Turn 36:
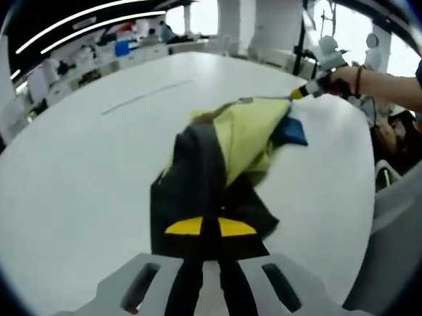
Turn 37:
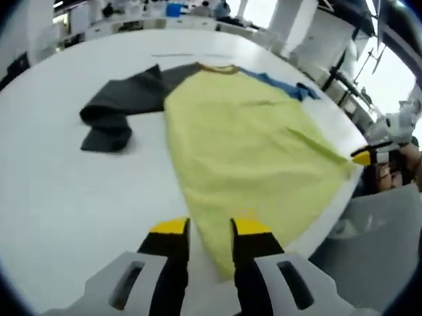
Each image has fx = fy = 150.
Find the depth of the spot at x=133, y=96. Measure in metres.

0.239

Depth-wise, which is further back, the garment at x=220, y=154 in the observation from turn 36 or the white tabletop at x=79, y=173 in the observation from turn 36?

white tabletop

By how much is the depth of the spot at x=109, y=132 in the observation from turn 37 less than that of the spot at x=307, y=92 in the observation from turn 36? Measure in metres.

0.079

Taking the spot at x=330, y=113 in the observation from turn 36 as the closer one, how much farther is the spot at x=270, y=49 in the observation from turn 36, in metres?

3.147

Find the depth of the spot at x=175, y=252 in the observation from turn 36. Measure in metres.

0.068

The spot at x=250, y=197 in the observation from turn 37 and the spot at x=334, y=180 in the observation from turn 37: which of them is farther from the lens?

spot at x=334, y=180 in the observation from turn 37

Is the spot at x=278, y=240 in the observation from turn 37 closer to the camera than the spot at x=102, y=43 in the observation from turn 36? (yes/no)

yes

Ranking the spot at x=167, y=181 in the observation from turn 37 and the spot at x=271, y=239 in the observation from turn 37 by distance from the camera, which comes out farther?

spot at x=167, y=181 in the observation from turn 37

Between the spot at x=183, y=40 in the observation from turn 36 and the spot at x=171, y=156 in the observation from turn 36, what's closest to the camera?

spot at x=171, y=156 in the observation from turn 36

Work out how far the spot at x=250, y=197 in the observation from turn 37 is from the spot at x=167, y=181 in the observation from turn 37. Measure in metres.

0.098

